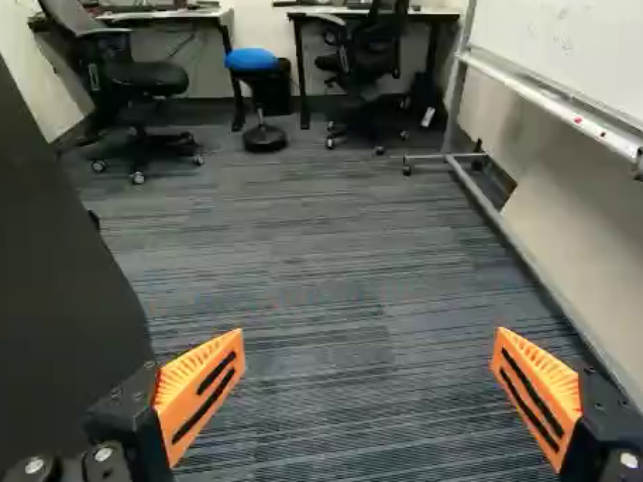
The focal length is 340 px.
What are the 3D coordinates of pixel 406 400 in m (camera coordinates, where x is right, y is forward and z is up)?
(0.258, 0.961, -0.483)

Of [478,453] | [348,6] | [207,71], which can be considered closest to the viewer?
[478,453]

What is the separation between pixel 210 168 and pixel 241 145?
1.206 feet

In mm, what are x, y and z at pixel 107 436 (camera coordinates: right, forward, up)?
(-72, 117, -66)

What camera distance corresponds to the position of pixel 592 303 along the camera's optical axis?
1.046 meters

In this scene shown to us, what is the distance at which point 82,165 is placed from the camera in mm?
2368

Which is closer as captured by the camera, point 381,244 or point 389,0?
point 381,244

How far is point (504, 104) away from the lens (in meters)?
1.854

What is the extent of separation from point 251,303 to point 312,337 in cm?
29.3

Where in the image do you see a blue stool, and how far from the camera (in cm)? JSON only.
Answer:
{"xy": [253, 59], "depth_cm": 211.0}

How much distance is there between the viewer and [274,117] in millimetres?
3016

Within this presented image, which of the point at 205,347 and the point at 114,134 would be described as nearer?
the point at 205,347

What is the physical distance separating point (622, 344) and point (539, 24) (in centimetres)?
113.0

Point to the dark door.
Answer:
[2, 236]

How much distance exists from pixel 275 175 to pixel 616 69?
171.9 cm

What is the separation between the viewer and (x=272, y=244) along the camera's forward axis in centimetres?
161.2

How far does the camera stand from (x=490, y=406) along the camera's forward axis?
3.023ft

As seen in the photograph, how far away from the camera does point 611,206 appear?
0.992m

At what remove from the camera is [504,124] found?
6.119ft
